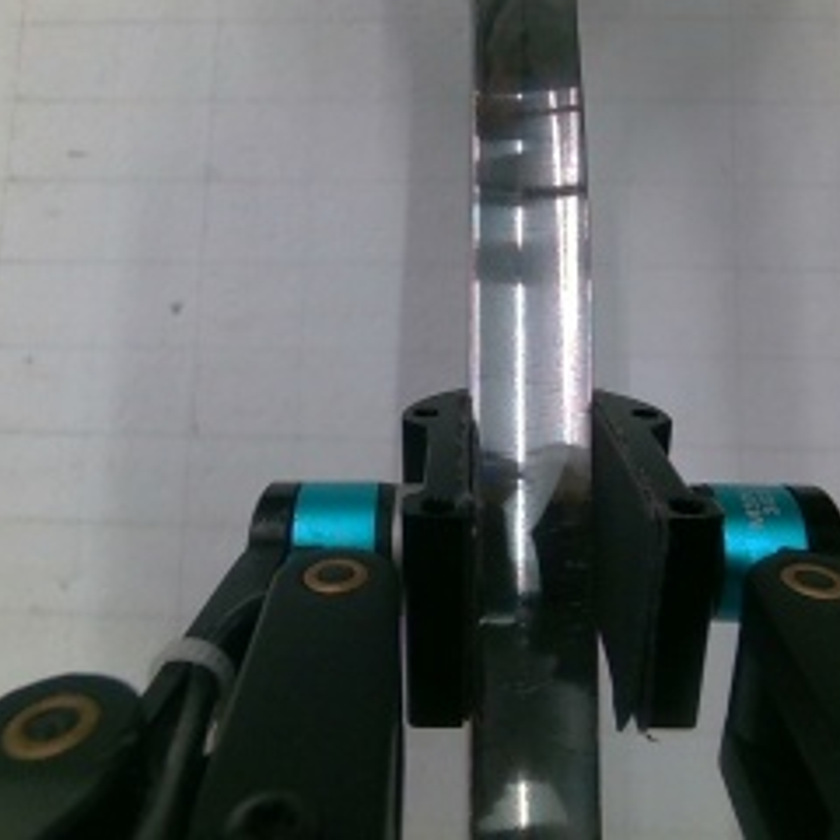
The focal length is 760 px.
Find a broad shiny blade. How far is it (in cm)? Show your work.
Position in the image: (533, 743)
Endpoints: (478, 418), (586, 417)
Size in the image = √((586 − 478)² + (418 − 417)²) = 108 px
True size ≈ 1.3 cm
Depth = focal length × true size ÷ size in the image = 760 × 1.3 ÷ 108 = 9.1 cm
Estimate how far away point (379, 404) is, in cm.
16.6
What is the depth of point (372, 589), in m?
0.07
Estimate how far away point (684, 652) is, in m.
0.07
